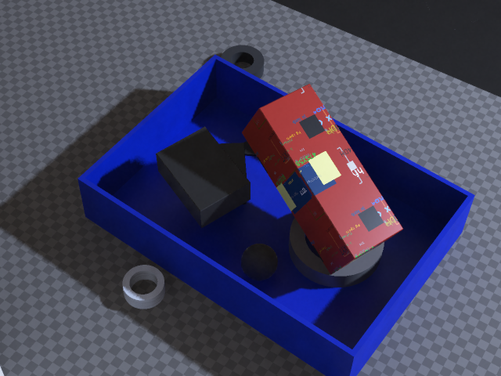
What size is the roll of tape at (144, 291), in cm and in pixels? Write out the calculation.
Actual size ≈ 5.1 cm
Edges: (140, 265), (147, 308)
Size in the image = √((147 - 140)² + (308 - 265)²) = 44 px
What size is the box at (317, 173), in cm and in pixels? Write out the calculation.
Actual size ≈ 19.5 cm
Edges: (272, 101), (367, 252)
Size in the image = √((367 - 272)² + (252 - 101)²) = 178 px
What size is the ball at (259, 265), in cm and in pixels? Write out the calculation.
Actual size ≈ 4.1 cm
Edges: (259, 244), (259, 280)
Size in the image = 280 - 244 = 36 px
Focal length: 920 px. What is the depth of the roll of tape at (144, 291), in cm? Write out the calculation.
Distance from the camera = focal length · actual size / size in the image = 920 · 5.1 / 44 = 106.6 cm
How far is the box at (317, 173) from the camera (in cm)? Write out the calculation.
Distance from the camera = focal length · actual size / size in the image = 920 · 19.5 / 178 = 100.8 cm
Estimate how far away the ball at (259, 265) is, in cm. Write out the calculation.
Distance from the camera = focal length · actual size / size in the image = 920 · 4.1 / 36 = 104.8 cm
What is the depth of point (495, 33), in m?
2.65
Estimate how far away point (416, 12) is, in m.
2.70
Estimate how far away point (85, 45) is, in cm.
131.4
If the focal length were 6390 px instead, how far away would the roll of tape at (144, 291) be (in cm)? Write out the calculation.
Distance from the camera = focal length · actual size / size in the image = 6390 · 5.1 / 44 = 740.7 cm
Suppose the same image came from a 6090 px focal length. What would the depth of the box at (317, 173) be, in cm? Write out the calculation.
Distance from the camera = focal length · actual size / size in the image = 6090 · 19.5 / 178 = 667.2 cm
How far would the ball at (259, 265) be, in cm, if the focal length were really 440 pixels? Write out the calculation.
Distance from the camera = focal length · actual size / size in the image = 440 · 4.1 / 36 = 50.1 cm
